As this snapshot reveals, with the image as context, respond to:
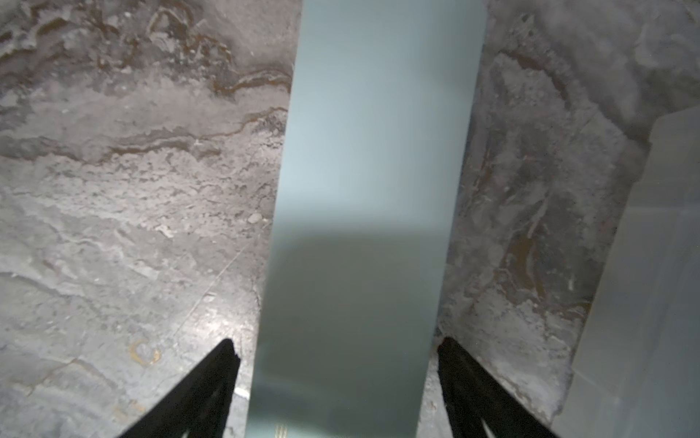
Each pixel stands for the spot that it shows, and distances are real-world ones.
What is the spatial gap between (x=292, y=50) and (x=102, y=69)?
0.084m

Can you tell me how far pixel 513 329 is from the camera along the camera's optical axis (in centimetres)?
11.7

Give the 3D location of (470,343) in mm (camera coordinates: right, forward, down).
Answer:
(62, 117, 57)

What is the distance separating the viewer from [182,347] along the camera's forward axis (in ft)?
0.370

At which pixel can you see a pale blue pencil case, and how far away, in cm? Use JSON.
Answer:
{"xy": [378, 151], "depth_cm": 8.3}

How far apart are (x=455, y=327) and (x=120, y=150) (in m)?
0.171

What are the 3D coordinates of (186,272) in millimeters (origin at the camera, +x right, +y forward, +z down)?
(-70, 112, 24)

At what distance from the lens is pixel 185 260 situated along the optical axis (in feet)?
0.366

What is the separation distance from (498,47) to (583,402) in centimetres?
16.3

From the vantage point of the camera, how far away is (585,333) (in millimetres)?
117

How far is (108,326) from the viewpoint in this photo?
0.112 metres

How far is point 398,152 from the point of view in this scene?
84mm

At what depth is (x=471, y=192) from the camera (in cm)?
11.4

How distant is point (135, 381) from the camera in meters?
0.113

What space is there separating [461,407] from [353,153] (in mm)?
93
